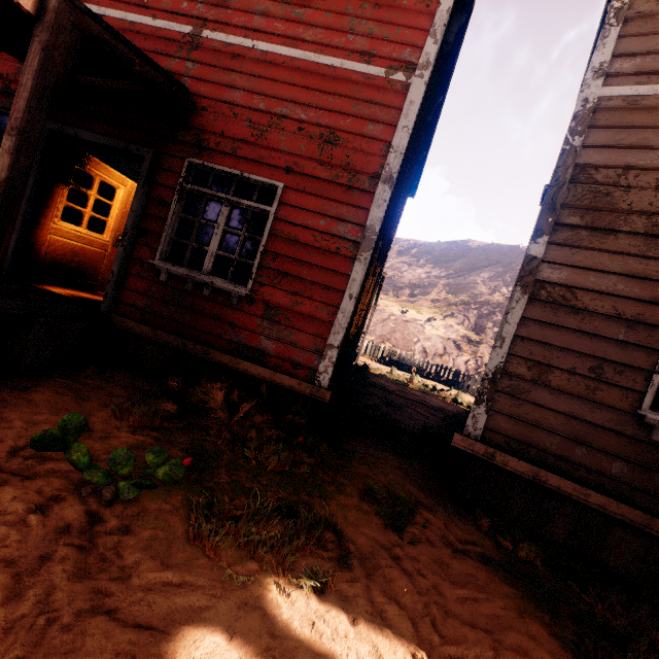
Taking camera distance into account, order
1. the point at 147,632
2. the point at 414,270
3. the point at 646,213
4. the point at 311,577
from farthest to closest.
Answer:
the point at 414,270 → the point at 646,213 → the point at 311,577 → the point at 147,632

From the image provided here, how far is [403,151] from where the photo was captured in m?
4.07

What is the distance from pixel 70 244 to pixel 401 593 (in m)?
6.50

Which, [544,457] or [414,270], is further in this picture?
[414,270]

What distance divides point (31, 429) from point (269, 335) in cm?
241

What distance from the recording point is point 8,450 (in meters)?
2.31

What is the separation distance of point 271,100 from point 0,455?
4632 mm

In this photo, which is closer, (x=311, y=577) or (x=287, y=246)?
(x=311, y=577)

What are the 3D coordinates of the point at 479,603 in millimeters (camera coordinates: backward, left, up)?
(-2301, -1046, -1916)

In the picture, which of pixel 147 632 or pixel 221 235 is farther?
pixel 221 235

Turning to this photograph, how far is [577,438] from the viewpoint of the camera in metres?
3.28

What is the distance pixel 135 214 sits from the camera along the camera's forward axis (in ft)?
14.6

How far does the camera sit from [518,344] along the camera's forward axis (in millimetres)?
3611

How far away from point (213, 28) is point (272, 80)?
113 centimetres

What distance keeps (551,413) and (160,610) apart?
3.64 m

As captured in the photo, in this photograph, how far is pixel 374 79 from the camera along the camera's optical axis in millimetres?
4137

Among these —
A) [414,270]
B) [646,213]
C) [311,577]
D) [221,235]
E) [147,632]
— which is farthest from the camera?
[414,270]

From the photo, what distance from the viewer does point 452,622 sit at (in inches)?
80.5

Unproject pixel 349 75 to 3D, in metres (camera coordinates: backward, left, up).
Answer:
(-4.18, -0.25, 3.22)

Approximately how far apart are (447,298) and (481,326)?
6.91m

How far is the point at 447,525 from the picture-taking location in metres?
3.22

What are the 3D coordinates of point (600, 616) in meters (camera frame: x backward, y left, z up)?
(-2.58, -2.12, -2.24)

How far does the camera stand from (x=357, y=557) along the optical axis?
2.38m
